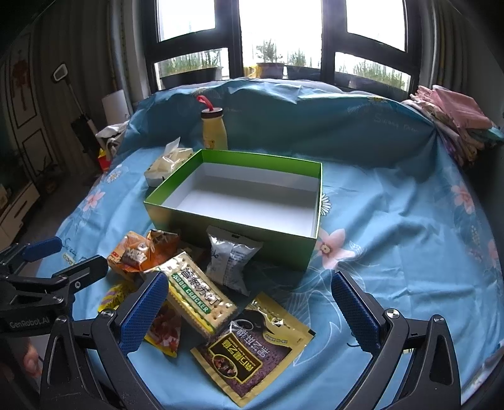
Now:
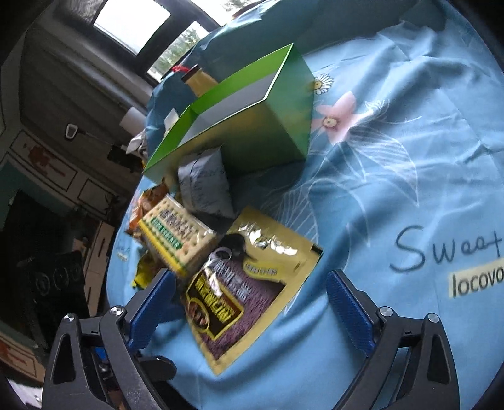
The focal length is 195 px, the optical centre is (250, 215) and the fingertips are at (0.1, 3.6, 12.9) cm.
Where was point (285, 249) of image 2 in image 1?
[291, 329]
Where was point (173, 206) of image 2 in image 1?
[194, 268]
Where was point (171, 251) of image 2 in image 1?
[200, 313]
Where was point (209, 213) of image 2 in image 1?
[231, 288]
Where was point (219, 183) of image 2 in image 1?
[243, 267]
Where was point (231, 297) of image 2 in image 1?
[252, 354]
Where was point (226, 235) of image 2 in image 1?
[246, 310]
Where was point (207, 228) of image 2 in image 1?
[229, 300]
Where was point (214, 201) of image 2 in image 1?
[237, 280]
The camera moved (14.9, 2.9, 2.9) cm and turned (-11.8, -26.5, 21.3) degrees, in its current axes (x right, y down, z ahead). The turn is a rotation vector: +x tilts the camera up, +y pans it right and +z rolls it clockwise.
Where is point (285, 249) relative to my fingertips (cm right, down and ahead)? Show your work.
Same point in image 1: (291, 329)
Lens distortion: too large to triangulate
Depth ≈ 14.0 cm
Right of the camera = (x - centre x) * depth / focal length = (285 - 250) * 14.0 / 195 = 2.5 cm
Down from the camera = (y - centre y) * depth / focal length = (249 - 215) * 14.0 / 195 = 2.4 cm
Offset = (right, down, depth) - fingertips = (2.5, 2.4, 14.0) - (0.1, 3.6, 12.9) = (2.4, -1.2, 1.1) cm
Would the fingertips close on that exact spot? maybe
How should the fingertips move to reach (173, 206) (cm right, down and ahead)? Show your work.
Same point in image 1: (194, 268)
Lens distortion: small
Without the rotation = (194, 268) rotated by (11.8, 26.5, -21.3) degrees = (300, 226)
Disparity in x = 300 - 173 = 127 px
Pixels from centre = 300 - 250 = 50 px
Depth = (focal length * move right - pixels from centre * move ahead) / disparity = (195 * 14.9 - 50 * 2.9) / 127 = (2905.5 - 145) / 127 = 2760.5 / 127 = 21.7 cm
Right of the camera ≈ -9.1 cm
Down from the camera ≈ -1.1 cm
Offset = (right, down, depth) - fingertips = (-9.1, -1.1, 21.7) - (0.1, 3.6, 12.9) = (-9.2, -4.7, 8.8) cm
Would the fingertips close on that exact spot? no
